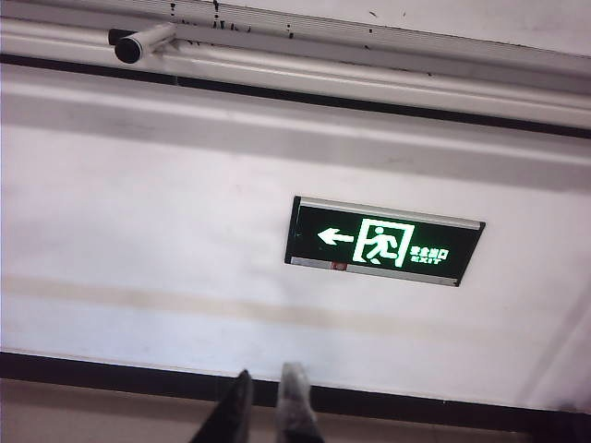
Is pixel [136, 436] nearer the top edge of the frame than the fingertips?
no
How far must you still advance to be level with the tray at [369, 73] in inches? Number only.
12.5
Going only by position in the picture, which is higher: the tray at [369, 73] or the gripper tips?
the tray at [369, 73]
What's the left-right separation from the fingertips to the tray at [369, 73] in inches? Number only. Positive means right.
2.5
